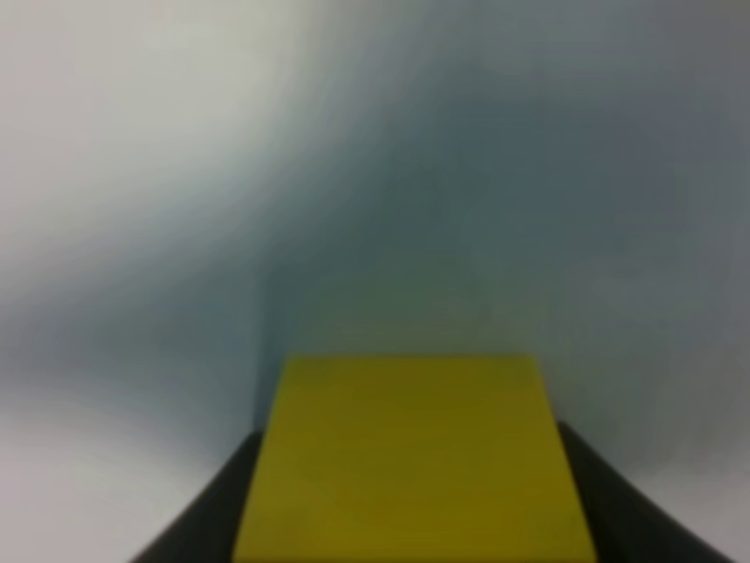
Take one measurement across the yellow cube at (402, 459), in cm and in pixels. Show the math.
Real size ≈ 4.0 cm
Opposite edges: (258, 459), (566, 459)
Apparent size = 566 - 258 = 308 px
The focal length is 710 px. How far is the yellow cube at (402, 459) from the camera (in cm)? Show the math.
Distance = focal length × real size / apparent size = 710 × 4.0 / 308 = 9.2 cm
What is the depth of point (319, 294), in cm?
11.2
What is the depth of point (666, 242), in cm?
10.8
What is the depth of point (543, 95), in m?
0.098
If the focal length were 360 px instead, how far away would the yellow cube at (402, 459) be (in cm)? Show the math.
Distance = focal length × real size / apparent size = 360 × 4.0 / 308 = 4.7 cm
